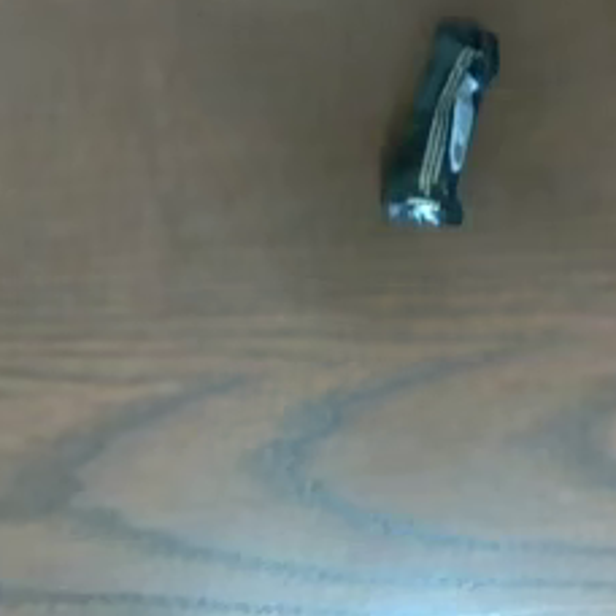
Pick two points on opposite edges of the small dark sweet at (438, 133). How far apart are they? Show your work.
Real span ≈ 8.3 cm
Endpoints: (416, 225), (465, 23)
Span in the image = √((465 - 416)² + (225 - 23)²) = 208 px
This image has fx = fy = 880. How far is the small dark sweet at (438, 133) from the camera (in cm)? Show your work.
Distance = focal length × real span / span in the image = 880 × 8.3 / 208 = 35.1 cm
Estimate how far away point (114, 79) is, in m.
0.366
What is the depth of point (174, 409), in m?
0.338
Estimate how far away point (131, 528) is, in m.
0.330
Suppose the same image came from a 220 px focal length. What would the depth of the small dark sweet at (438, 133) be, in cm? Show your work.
Distance = focal length × real span / span in the image = 220 × 8.3 / 208 = 8.8 cm
